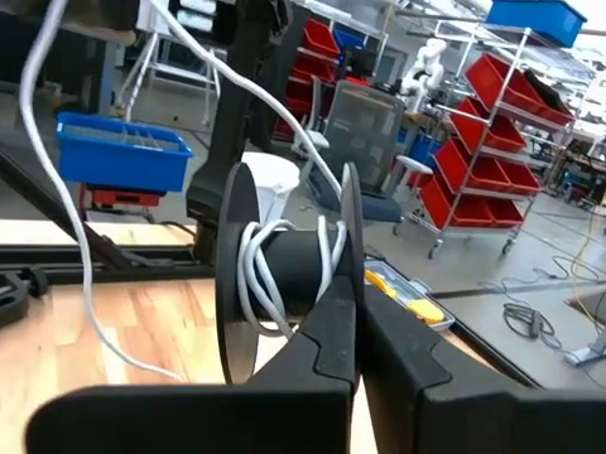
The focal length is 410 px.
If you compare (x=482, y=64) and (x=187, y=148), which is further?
(x=482, y=64)

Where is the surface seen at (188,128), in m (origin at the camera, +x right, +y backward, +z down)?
(-1.187, -4.309, -1.033)

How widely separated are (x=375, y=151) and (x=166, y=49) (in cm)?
313.6

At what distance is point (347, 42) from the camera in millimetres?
4972

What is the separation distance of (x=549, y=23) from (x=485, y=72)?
488 millimetres

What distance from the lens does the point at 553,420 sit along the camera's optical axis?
34 mm

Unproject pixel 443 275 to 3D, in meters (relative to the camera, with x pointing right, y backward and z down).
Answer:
(1.042, -2.979, 0.359)

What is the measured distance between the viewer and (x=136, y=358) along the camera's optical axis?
45.8cm

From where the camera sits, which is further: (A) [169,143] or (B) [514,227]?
(B) [514,227]

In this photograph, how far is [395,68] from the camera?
5176mm

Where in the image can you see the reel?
(289, 273)

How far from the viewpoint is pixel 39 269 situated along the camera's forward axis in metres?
0.50

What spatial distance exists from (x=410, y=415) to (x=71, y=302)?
54.6 centimetres

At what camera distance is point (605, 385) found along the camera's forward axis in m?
2.17

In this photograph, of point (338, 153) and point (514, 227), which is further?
point (514, 227)

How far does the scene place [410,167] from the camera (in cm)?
239.9

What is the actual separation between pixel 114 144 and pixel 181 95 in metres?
3.29

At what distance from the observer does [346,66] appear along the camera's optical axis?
4.56 m
